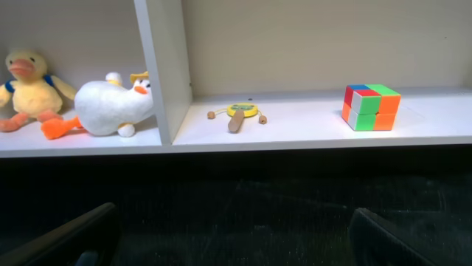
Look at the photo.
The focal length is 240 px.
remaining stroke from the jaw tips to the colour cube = 222 mm
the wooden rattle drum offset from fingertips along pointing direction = 287 mm
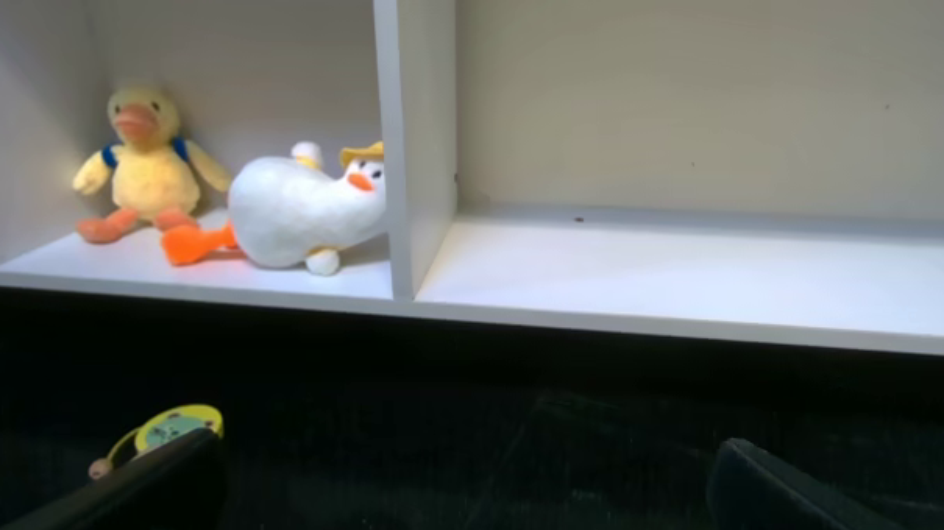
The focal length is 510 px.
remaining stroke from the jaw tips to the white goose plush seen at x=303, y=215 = 241 mm
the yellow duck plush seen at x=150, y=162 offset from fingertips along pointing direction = 336 mm
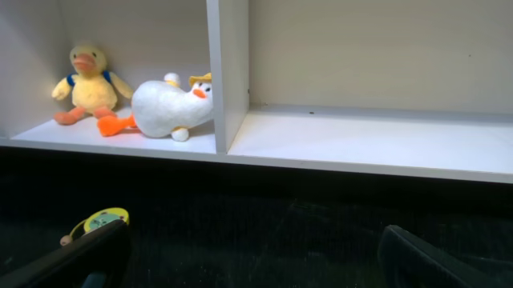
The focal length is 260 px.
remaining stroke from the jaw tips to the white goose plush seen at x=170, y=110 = 242 mm
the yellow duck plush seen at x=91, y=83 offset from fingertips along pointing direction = 337 mm
